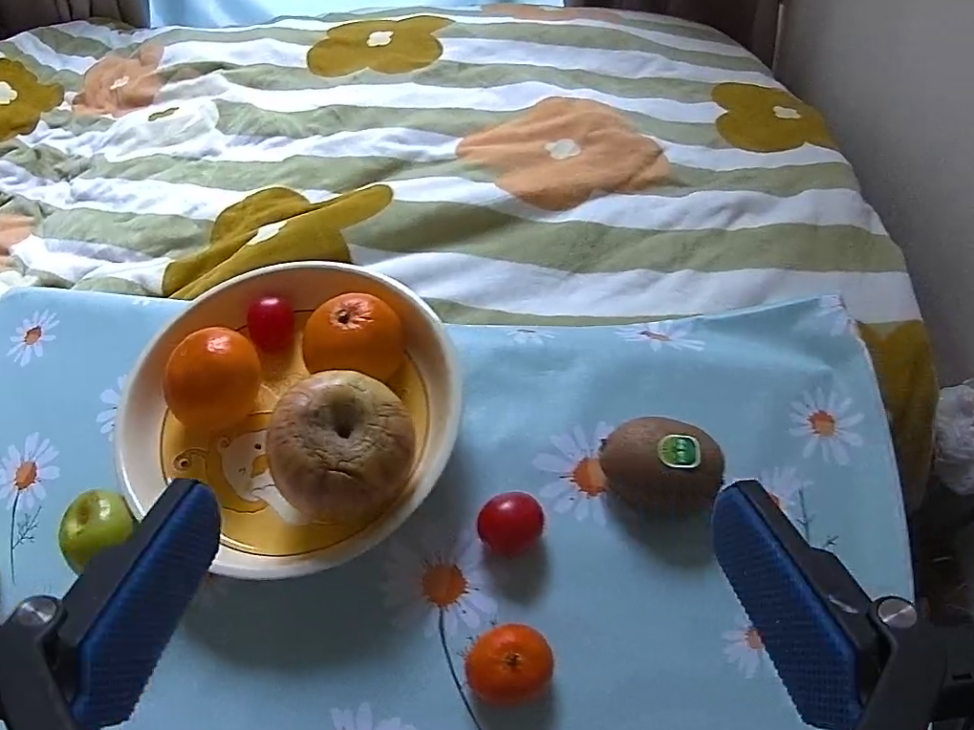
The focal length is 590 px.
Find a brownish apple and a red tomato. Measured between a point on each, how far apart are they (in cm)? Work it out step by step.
Brownish apple: pixel (343, 444), depth ≈ 25.1 cm
Red tomato: pixel (510, 521), depth ≈ 26.6 cm
Gap across the image ≈ 8.5 cm
Depth gap = 26.6 - 25.1 = 1.5 cm
Straight-line distance = √(gap across the image² + depth gap²) = √(8.5² + 1.5²) = 8.6 cm
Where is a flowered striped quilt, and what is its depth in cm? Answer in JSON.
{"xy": [413, 146], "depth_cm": 81.8}
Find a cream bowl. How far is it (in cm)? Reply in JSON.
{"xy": [437, 395], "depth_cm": 31.9}
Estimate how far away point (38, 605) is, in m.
0.063
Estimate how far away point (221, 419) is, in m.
0.297
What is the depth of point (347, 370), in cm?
27.7
